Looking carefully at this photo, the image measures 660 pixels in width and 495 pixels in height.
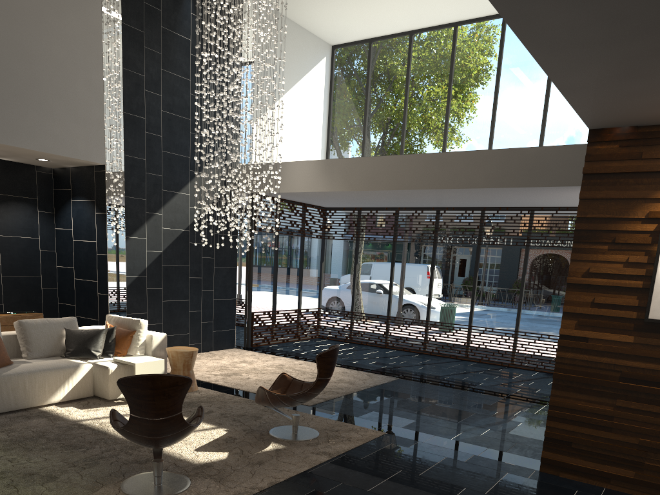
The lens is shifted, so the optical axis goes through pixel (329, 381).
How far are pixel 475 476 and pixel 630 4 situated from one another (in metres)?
3.34

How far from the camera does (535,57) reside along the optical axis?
2926 mm

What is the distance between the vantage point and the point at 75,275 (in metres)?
8.35

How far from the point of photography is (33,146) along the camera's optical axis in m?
6.78

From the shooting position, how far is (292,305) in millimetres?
11548

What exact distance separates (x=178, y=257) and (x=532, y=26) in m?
7.17

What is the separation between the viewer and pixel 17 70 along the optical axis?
21.3ft

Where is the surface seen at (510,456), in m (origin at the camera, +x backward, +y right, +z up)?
(-5.22, 1.70, -0.71)

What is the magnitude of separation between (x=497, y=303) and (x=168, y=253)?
5.79m

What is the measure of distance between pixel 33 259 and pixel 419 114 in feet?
23.6

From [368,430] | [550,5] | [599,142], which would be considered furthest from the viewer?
[368,430]

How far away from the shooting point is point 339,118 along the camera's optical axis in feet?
37.3

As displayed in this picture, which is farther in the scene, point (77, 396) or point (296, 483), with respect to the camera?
point (77, 396)

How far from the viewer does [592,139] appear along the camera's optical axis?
427 centimetres

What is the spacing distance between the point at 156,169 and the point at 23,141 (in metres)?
1.96

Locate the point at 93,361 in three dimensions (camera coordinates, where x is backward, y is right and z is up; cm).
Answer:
(-630, -268, 22)

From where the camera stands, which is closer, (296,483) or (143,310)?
(296,483)

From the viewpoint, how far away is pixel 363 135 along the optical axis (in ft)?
36.4

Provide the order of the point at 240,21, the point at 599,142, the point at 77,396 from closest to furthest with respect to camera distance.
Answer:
the point at 599,142 → the point at 77,396 → the point at 240,21

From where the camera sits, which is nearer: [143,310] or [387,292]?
[143,310]

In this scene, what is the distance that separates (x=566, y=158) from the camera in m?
7.05

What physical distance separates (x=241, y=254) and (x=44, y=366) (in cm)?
490

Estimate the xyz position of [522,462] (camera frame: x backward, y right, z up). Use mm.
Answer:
(-5079, 1758, -744)
